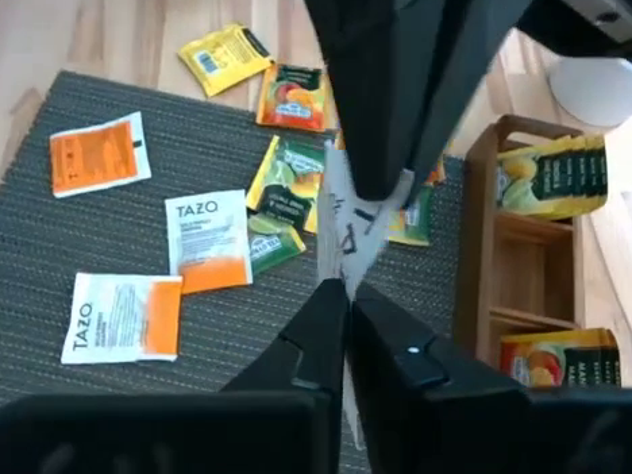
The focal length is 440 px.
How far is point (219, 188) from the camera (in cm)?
37.9
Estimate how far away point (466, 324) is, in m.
0.324
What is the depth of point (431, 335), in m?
0.076
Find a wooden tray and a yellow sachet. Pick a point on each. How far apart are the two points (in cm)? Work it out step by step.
Wooden tray: pixel (519, 266), depth ≈ 36.6 cm
Yellow sachet: pixel (227, 56), depth ≈ 42.8 cm
Difference across the image ≈ 32.5 cm
Depth difference = 42.8 − 36.6 = 6.2 cm
Straight-line distance = √(difference across the image² + depth difference²) = √(32.5² + 6.2²) = 33.1 cm
